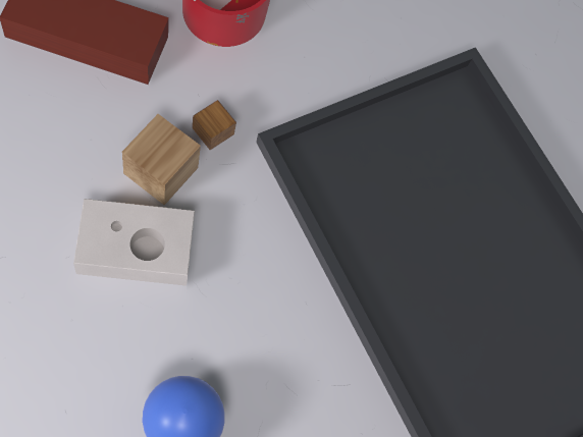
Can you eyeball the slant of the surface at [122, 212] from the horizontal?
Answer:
0°
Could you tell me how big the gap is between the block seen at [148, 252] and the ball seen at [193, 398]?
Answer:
7 cm
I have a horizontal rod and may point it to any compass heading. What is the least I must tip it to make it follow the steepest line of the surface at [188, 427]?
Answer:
22°
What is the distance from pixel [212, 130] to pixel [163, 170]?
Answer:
5 cm
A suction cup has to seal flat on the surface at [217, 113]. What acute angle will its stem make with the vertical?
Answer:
0°
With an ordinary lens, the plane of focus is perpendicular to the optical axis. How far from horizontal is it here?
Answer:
22°
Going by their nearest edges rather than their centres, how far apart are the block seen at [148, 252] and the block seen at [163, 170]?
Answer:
1 cm
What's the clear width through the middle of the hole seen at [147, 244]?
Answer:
2 cm
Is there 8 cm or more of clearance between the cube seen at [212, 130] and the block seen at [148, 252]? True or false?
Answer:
false
